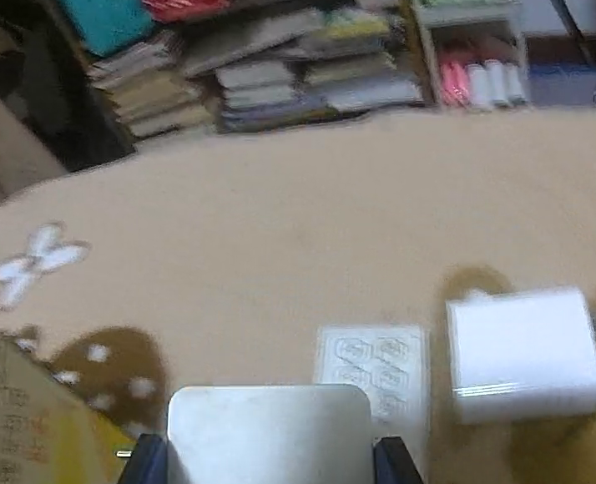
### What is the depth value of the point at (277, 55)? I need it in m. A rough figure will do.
Somewhere near 1.00m.

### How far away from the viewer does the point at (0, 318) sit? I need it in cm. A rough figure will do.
35cm.

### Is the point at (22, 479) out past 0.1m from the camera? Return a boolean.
True

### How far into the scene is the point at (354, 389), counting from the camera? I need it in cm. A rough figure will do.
Looks like 12cm.

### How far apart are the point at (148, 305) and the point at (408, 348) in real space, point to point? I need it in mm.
Close to 166mm.

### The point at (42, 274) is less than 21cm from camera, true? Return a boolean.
False

